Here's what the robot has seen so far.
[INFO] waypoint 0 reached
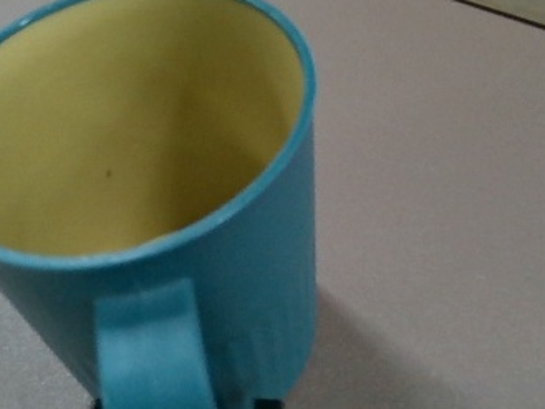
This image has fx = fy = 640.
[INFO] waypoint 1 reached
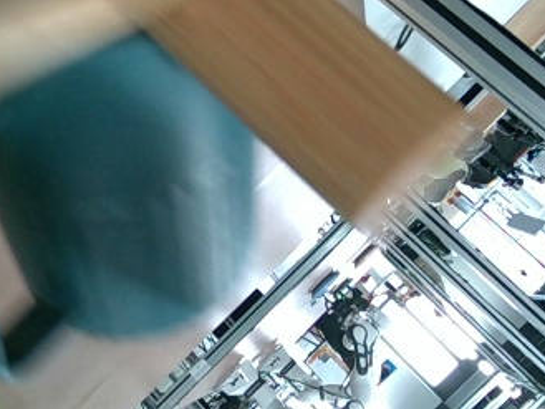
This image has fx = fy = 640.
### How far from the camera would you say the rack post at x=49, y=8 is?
13.3 centimetres

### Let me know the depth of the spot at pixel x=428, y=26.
66.0 centimetres

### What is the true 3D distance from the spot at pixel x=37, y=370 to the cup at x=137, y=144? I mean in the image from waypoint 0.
8.0 centimetres

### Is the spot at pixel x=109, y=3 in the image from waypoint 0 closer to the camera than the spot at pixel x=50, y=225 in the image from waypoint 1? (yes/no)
yes

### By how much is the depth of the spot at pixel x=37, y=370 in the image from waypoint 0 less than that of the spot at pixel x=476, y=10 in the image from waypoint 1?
44.5 centimetres

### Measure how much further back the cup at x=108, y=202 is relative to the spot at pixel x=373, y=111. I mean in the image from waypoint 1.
5.5 centimetres

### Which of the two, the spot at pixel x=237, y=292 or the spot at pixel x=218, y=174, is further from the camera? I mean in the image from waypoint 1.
the spot at pixel x=237, y=292

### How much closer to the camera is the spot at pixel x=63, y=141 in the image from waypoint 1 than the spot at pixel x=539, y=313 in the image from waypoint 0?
4.2 centimetres

